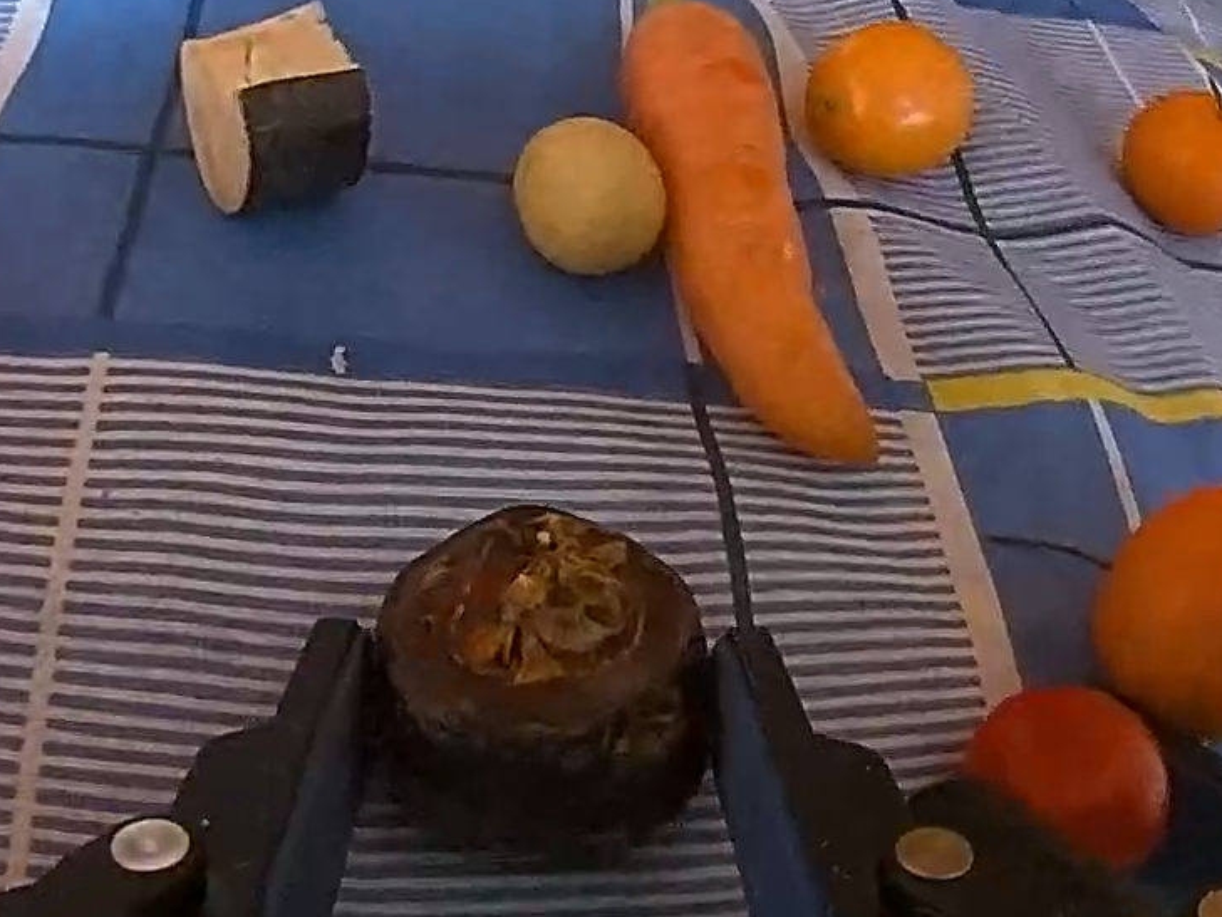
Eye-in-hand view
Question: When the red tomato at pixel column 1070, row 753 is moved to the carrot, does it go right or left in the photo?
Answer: Left.

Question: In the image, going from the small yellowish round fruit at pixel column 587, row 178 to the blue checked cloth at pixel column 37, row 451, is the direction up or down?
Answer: Down.

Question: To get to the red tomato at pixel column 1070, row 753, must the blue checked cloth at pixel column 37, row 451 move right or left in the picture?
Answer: Right.

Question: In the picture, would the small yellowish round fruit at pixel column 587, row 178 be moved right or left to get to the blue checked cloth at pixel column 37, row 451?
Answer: Left.

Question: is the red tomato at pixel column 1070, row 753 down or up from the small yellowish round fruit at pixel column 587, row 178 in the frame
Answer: Down.

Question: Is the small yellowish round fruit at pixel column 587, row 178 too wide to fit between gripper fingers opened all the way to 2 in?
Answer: No.

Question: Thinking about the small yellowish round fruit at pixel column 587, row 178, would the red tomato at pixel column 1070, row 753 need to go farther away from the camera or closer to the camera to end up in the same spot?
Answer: Farther.

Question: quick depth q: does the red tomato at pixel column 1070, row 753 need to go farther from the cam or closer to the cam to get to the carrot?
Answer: Farther.

